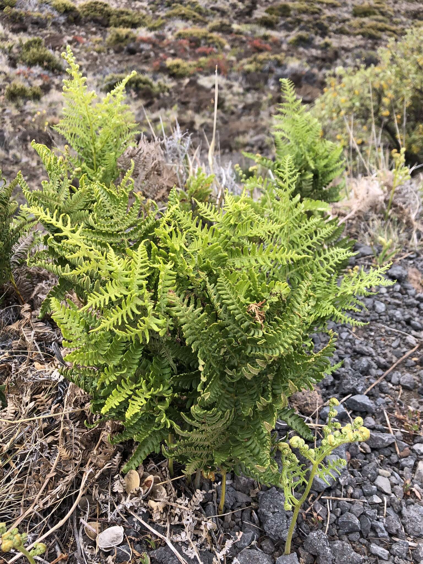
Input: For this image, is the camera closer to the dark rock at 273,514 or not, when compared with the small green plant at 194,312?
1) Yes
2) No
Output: 2
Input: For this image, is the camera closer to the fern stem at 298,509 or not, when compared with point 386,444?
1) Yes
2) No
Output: 1
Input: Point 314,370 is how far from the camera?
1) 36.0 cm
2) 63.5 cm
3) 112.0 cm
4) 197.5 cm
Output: 2
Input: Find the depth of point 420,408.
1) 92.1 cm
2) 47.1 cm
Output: 1
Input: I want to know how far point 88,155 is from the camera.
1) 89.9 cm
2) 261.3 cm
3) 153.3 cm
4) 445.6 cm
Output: 1
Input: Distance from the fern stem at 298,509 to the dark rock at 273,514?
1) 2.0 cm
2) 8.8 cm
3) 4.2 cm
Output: 2
